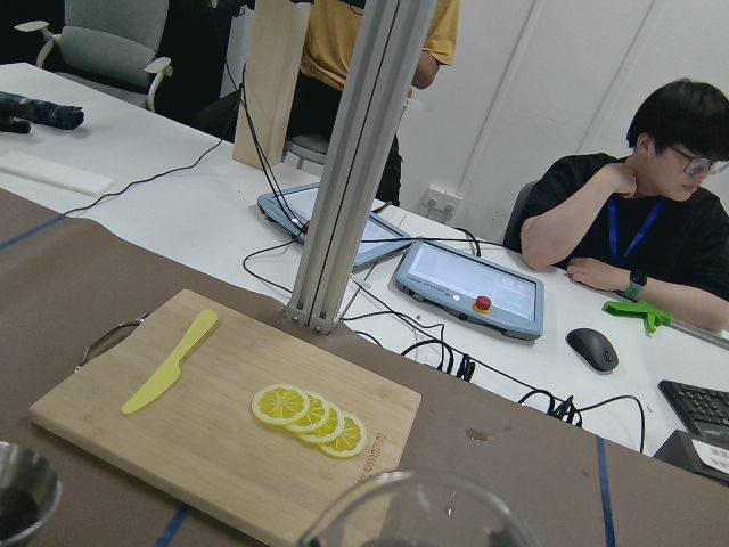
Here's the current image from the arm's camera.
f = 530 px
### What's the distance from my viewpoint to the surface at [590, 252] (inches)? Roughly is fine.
52

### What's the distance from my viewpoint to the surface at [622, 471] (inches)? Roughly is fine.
25

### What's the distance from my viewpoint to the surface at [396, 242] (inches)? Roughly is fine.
44

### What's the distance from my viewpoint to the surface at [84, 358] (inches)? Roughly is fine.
22

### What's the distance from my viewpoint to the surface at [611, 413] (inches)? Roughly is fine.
35

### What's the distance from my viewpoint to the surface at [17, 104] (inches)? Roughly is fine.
45

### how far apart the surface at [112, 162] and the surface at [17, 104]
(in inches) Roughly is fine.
9

